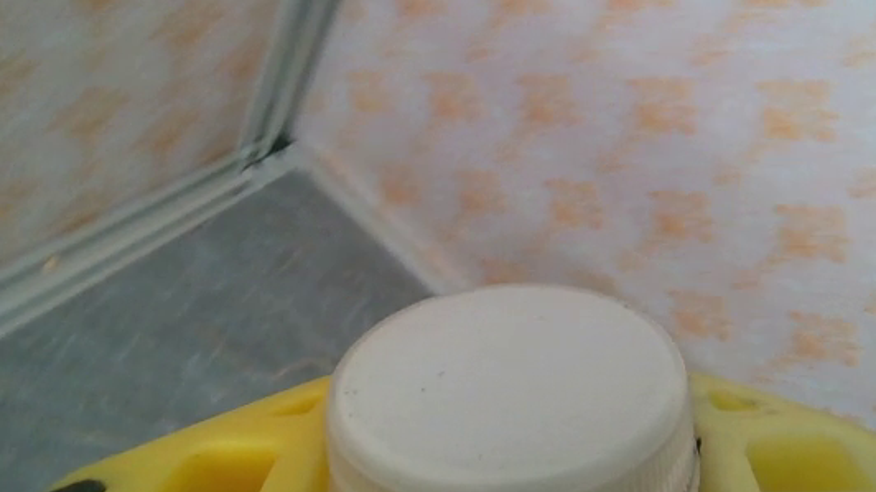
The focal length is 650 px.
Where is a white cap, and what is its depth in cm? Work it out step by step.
Location: (511, 420)
Endpoints: (328, 423), (690, 421)
Apparent span = √((690 - 328)² + (423 - 421)²) = 362 px
Physical span ≈ 3.8 cm
Distance from the camera = focal length · physical span / apparent span = 650 · 3.8 / 362 = 6.8 cm
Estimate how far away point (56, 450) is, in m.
0.410
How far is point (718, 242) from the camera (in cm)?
50.9
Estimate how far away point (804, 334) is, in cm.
50.7
